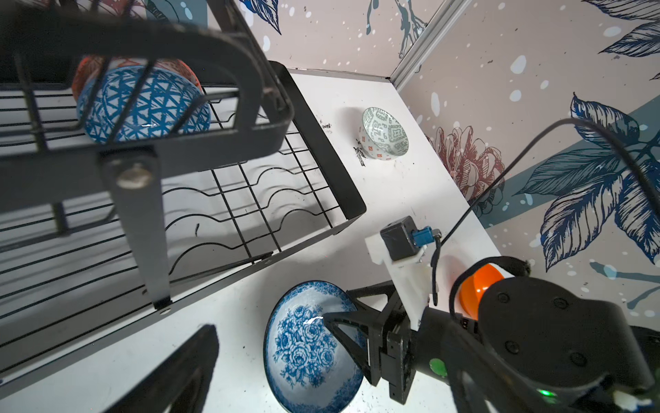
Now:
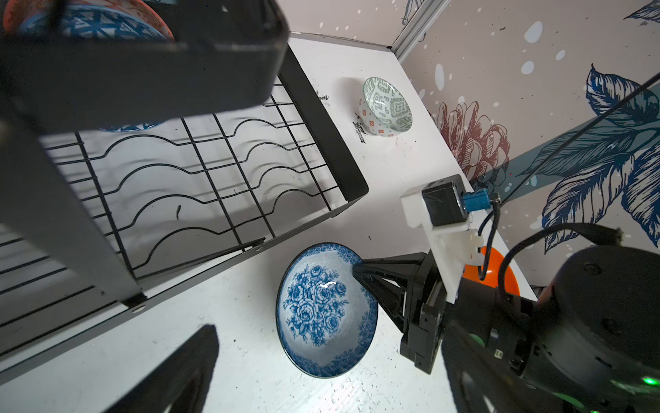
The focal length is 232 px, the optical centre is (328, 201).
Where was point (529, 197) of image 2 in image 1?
[526, 216]
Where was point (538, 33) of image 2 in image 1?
[522, 66]
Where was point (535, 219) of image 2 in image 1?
[533, 237]
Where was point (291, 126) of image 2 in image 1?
[297, 152]
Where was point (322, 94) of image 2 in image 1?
[325, 123]
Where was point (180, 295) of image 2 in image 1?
[196, 303]
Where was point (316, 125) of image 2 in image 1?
[319, 151]
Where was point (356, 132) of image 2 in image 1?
[357, 156]
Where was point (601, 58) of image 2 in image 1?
[581, 86]
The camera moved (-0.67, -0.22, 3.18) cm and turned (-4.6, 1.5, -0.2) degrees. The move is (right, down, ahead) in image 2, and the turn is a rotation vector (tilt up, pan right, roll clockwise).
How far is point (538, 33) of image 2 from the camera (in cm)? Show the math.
Match in image 1: (522, 66)
Lens distortion: small, but non-square pixels can throw off triangulation
Depth by eye ≈ 48.0 cm
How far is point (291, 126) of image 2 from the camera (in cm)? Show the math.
Match in image 1: (297, 152)
Lens distortion: small
With the camera's turn undone = (297, 152) rotated by (4.6, -1.5, 0.2) degrees = (290, 132)
Disparity in y = 132 − 126 = 6 px, too small to triangulate
Depth by eye ≈ 35.4 cm
